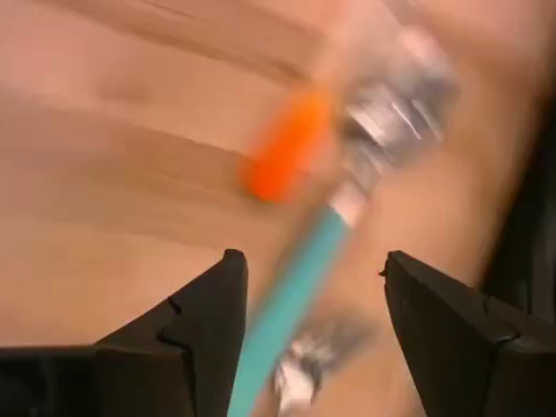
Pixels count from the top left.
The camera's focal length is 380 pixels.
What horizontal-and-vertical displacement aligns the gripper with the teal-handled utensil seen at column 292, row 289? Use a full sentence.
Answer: To aim the arm at the teal-handled utensil seen at column 292, row 289, jog it 1.0cm left and 5.7cm down.
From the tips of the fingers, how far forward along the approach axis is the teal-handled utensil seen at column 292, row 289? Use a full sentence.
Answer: The axial distance from the jaws to the teal-handled utensil seen at column 292, row 289 is 8.0cm.
